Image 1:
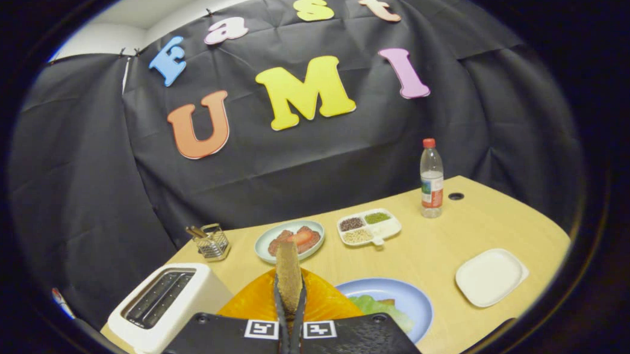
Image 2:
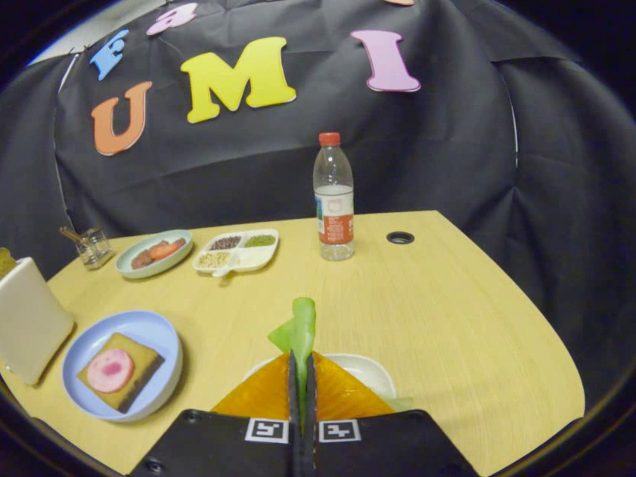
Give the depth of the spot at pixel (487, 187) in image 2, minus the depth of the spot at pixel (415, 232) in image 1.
208 millimeters
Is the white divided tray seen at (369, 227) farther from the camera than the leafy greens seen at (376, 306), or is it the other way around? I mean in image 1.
the white divided tray
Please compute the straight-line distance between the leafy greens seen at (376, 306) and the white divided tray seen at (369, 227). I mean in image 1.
approx. 296 millimeters
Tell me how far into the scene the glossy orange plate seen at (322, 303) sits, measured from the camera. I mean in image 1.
approx. 84 millimeters
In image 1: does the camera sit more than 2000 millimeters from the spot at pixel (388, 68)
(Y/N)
N
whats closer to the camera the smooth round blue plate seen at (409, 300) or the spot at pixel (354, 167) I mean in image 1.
the smooth round blue plate seen at (409, 300)
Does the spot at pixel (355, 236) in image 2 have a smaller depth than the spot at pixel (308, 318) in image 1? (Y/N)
N
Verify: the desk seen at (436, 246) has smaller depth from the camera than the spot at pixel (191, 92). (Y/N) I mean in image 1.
Y
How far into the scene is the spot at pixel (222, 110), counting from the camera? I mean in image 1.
approx. 706 millimeters
